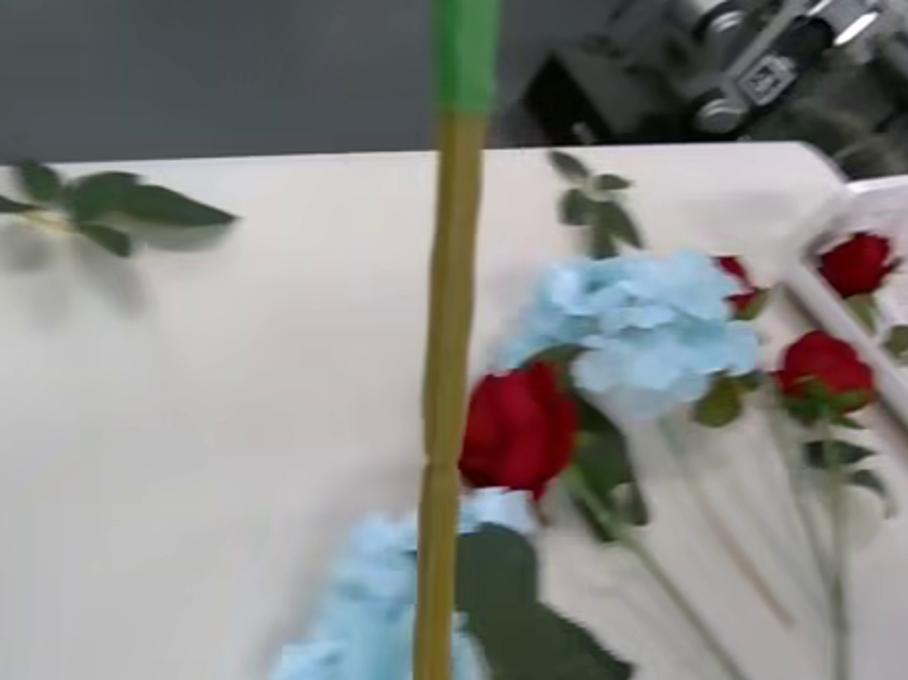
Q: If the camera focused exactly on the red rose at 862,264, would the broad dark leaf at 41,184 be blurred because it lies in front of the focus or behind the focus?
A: In front of the focus.
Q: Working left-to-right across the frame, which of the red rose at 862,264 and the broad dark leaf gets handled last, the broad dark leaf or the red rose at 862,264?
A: The red rose.
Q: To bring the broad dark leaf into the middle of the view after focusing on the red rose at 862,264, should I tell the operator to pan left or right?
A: Left.
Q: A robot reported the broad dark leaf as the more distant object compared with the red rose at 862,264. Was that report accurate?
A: No.
